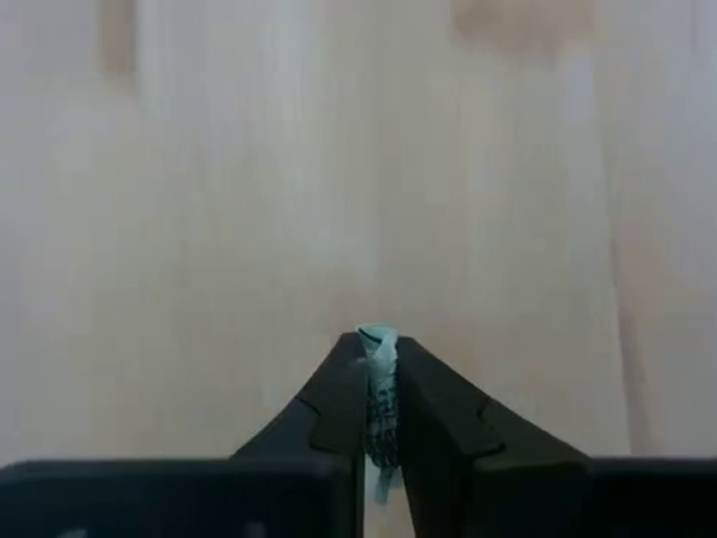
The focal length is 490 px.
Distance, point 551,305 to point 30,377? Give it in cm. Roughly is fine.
Around 15 cm, point to point.
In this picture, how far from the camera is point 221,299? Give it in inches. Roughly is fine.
Close to 5 in.
